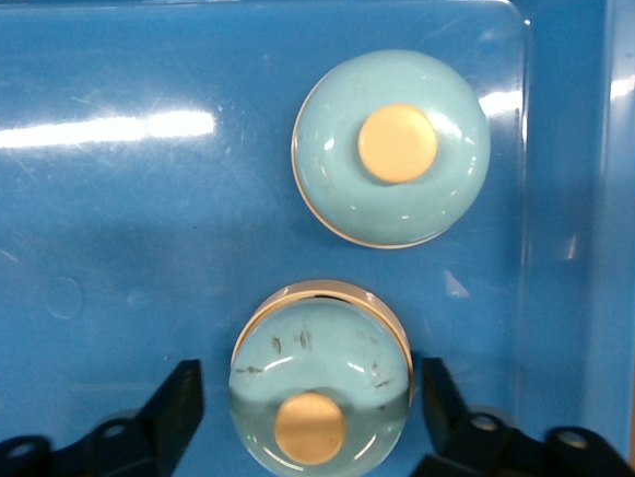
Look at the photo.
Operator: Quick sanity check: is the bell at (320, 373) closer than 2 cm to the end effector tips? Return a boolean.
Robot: false
